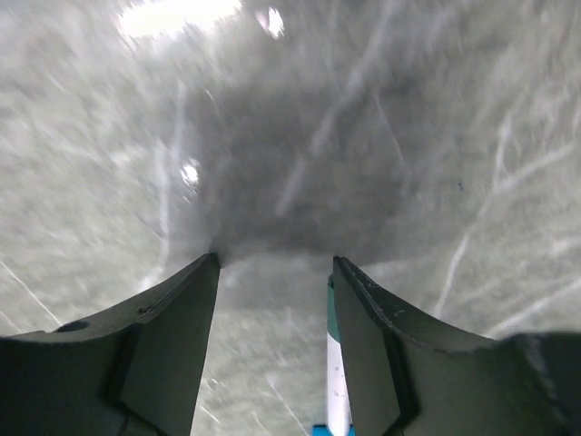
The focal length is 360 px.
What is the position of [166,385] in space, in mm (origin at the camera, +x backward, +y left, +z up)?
(-89, 31, -42)

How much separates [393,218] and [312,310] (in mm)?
60

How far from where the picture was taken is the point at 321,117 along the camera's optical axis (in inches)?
4.72

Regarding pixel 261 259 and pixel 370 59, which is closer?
pixel 370 59

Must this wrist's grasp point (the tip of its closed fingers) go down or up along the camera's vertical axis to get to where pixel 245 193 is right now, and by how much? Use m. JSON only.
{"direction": "up", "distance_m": 0.028}

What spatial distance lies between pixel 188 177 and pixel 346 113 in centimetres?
6.1

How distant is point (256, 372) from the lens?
0.639 ft

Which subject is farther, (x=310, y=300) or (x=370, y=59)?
(x=310, y=300)

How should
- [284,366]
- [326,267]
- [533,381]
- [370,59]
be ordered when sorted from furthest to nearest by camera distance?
[284,366] > [326,267] > [370,59] > [533,381]

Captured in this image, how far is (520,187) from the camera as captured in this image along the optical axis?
13.4cm

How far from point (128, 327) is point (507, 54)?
13.0 cm

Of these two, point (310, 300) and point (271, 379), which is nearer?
point (310, 300)

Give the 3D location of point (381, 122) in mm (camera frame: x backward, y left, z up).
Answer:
(-121, -31, 33)

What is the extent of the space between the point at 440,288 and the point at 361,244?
4.6 centimetres

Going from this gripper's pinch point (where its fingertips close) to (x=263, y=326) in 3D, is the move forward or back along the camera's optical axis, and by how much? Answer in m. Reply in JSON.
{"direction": "forward", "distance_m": 0.025}

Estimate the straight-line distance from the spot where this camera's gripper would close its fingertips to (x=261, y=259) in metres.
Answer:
0.006

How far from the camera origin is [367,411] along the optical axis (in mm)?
87

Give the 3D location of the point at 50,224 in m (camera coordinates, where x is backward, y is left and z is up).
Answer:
(-0.142, 0.097, -0.002)

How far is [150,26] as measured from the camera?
0.105 metres

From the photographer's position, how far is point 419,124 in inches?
4.77

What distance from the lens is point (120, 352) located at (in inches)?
2.56

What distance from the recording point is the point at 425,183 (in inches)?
5.25

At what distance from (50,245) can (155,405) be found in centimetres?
10.1

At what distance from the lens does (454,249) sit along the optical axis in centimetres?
15.0

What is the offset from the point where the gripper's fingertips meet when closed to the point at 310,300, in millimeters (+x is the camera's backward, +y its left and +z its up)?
(-16, -15, -19)

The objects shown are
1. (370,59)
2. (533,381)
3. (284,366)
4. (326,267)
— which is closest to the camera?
(533,381)

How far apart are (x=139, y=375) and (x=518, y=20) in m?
0.139
